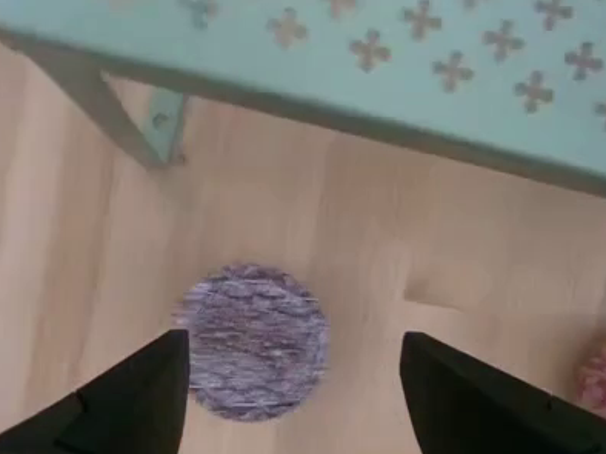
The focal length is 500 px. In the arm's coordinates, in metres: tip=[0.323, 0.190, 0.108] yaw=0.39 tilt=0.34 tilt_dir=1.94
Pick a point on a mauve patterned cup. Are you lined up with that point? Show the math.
Mauve patterned cup: pixel (251, 317)
Going straight down, the gripper lands at: (280, 316)
Error right in the picture: about -0.011 m
Error up in the picture: about 0.000 m
Picture right, in the arm's axes = (cos(yaw), sin(yaw)) = (cos(0.39), sin(0.39)) = (0.925, 0.380)
Picture up, in the arm's axes = (-sin(yaw), cos(yaw)) = (-0.380, 0.925)
Move = error right * picture right + error up * picture up = -0.011 * (0.925, 0.380) + 0.000 * (-0.380, 0.925) = (-0.010, -0.004) m
Goal = tip + move = (0.323, 0.190) + (-0.010, -0.004) = (0.313, 0.186) m
Length of the move = sqrt((-0.010)^2 + (-0.004)^2) = 0.011 m
Lined up (within 0.02 m)? 0.011 < 0.02, so yes
